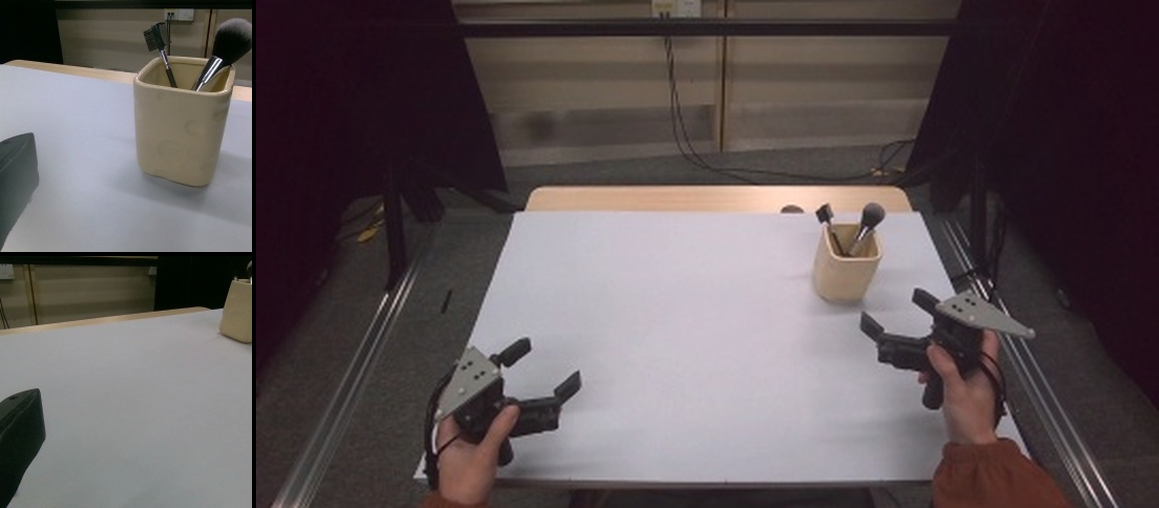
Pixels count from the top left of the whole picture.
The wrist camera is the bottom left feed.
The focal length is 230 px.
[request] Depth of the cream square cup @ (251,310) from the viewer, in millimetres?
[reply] 421 mm
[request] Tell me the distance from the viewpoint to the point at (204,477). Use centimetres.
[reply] 19.0 cm
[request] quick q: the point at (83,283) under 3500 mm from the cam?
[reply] yes
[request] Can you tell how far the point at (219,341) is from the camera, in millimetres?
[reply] 460 mm
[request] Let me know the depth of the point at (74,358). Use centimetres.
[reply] 35.3 cm
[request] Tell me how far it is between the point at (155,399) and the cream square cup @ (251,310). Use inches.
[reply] 11.5 in
